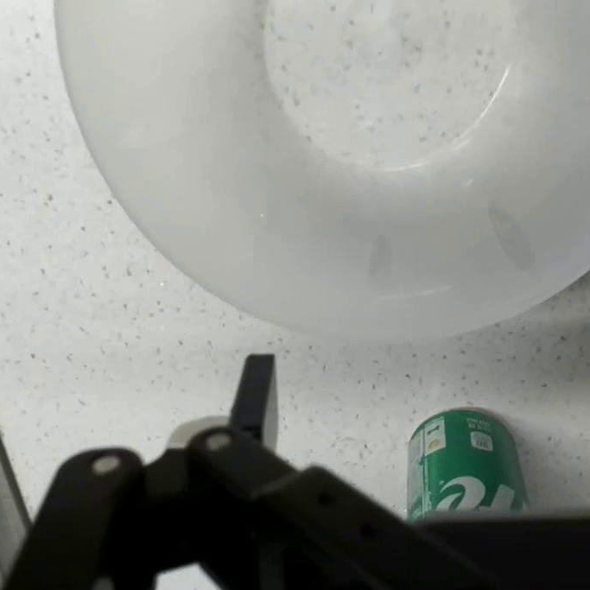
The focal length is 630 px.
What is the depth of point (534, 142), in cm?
26.0
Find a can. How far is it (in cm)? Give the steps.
Position in the image: (462, 450)
Opposite edges: (409, 466), (517, 457)
Apparent size = √((517 - 409)² + (466 - 457)²) = 108 px
Physical size ≈ 5.2 cm
Depth = focal length × physical size / apparent size = 630 × 5.2 / 108 = 30.3 cm
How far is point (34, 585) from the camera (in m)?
0.083
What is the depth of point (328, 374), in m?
0.332
